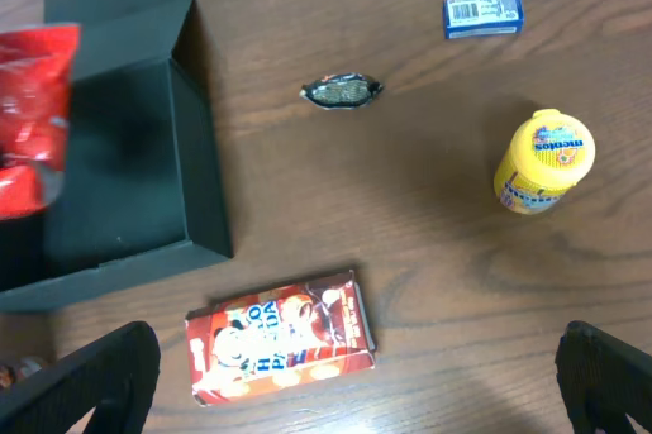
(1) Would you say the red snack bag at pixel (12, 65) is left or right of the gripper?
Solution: Left
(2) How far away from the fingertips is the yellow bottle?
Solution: Roughly 24.2 centimetres
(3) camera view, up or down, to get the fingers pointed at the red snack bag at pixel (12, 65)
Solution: Up
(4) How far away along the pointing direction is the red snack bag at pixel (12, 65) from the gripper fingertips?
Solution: Roughly 20.7 centimetres
